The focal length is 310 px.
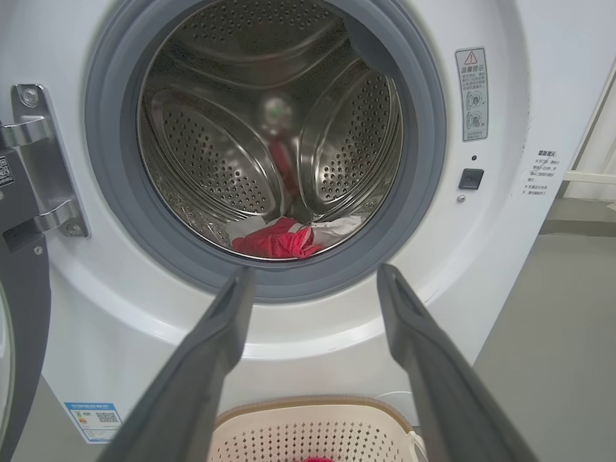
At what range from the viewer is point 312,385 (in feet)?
1.455

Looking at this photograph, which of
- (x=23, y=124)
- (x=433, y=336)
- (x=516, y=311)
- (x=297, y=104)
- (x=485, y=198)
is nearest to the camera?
(x=433, y=336)

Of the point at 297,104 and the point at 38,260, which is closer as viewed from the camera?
the point at 38,260

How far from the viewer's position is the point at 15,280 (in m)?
0.249

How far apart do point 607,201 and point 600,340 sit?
99.4 centimetres

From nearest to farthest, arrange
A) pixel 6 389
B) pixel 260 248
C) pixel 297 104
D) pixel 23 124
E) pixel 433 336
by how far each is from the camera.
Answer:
pixel 433 336 → pixel 6 389 → pixel 23 124 → pixel 260 248 → pixel 297 104

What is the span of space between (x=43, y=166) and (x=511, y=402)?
0.833 meters

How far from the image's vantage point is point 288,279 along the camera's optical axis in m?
0.395

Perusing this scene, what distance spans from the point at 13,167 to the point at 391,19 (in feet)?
1.067

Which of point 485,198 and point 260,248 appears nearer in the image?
point 485,198

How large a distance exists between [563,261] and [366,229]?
1169 millimetres

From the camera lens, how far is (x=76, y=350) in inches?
14.81

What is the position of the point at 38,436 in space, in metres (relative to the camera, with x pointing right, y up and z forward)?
(-0.471, -0.359, 0.511)

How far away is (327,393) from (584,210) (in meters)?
1.607

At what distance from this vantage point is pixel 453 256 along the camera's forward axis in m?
0.371

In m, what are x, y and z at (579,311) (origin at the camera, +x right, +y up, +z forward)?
(0.819, -0.242, 0.880)

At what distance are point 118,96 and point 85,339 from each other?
28.5 cm

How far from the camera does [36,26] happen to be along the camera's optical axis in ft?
0.792

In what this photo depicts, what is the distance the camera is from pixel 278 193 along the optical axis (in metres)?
0.719

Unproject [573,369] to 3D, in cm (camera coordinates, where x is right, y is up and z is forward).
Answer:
(63.6, -33.3, 69.0)

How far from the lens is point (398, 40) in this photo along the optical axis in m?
0.263

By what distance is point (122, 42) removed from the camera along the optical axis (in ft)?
0.823

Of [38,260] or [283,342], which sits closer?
[38,260]
